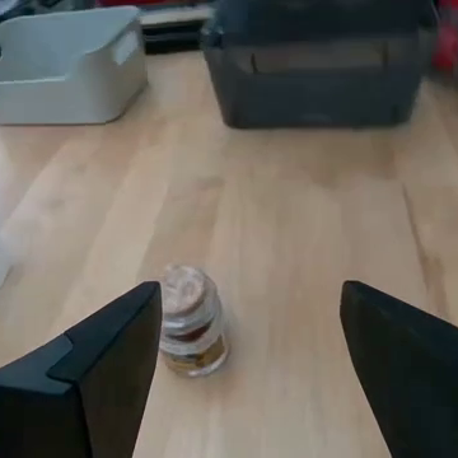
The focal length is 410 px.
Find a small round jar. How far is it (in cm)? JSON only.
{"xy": [195, 349], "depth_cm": 21.3}
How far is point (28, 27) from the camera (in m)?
0.528
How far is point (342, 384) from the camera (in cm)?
21.7
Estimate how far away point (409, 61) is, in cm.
32.4
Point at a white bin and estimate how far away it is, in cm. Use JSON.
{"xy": [68, 76], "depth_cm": 41.4}
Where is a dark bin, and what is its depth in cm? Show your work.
Pixel: (327, 82)
Edges: (210, 72), (427, 63)
Span in pixels = √((427 - 210)² + (72 - 63)²) = 217 px
True span ≈ 18.0 cm
Depth = focal length × true span / span in pixels = 410 × 18.0 / 217 = 34.0 cm
